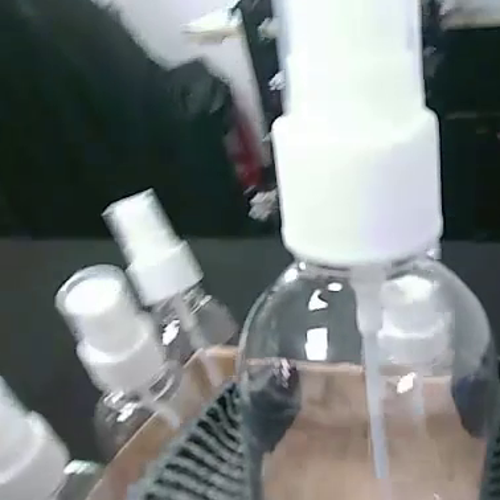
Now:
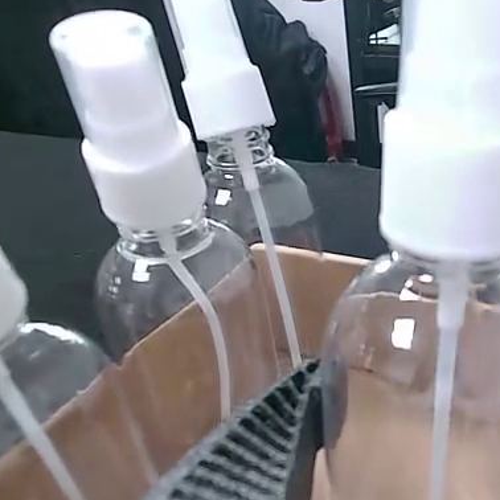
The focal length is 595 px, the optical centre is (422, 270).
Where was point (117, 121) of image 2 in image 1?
[102, 333]
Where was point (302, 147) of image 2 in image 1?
[221, 201]
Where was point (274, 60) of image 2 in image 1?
[182, 126]
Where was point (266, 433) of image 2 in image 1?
on the gripper
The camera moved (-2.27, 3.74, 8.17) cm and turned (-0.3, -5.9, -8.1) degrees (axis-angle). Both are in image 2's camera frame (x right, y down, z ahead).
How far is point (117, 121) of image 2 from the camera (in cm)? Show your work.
In image 1: (102, 333)
Lens distortion: small
With the camera's turn undone = (102, 333) rotated by (0.3, 5.9, 8.1) degrees = (172, 288)
Shift in y = 288 − 121 = 167 px
Pixels from centre = 288 − 270 = 18 px
Depth = (focal length × move down − pixels from centre × move ahead) / shift = (595 × 3.74 − 18 × 8.17) / 167 = (2225.3 − 147.06) / 167 = 2078.24 / 167 = 12.4 cm
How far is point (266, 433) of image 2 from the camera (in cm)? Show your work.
In image 1: it moves with the camera, so can't triangulate
Estimated depth ≈ 10.1 cm
